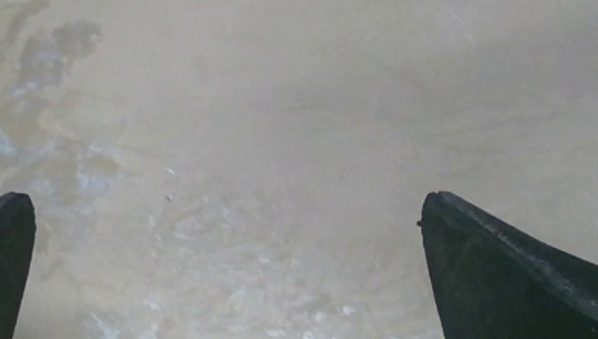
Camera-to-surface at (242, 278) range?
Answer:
11.6 inches
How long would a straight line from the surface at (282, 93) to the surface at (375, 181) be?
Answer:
2.5 inches
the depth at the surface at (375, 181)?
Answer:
11.1 inches
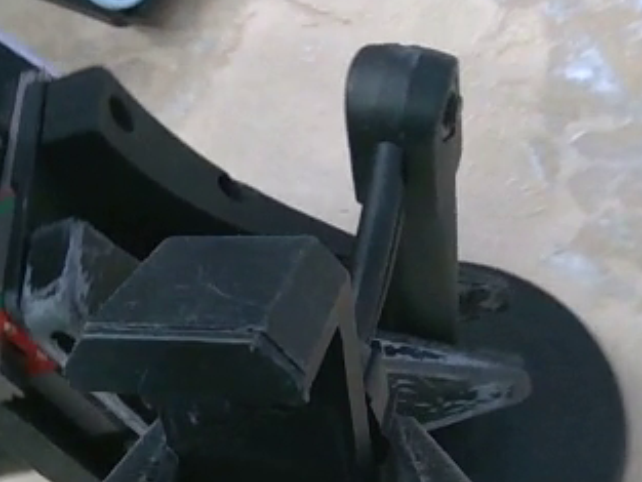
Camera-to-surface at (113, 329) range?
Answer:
4.0 inches
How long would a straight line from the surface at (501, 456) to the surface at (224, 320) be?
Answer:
6.6 inches
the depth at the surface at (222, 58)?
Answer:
14.7 inches
